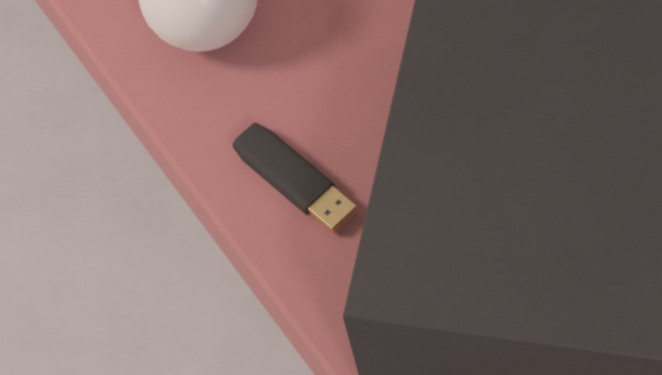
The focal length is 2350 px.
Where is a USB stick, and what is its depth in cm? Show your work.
Location: (293, 176)
Edge pixels: (281, 193), (308, 161)
Apparent span = sqrt((308 - 281)^2 + (193 - 161)^2) = 42 px
True span ≈ 1.5 cm
Depth = focal length * true span / apparent span = 2350 * 1.5 / 42 = 83.9 cm
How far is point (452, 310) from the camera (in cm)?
72.4
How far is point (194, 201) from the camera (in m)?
0.833
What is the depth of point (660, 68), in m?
0.756
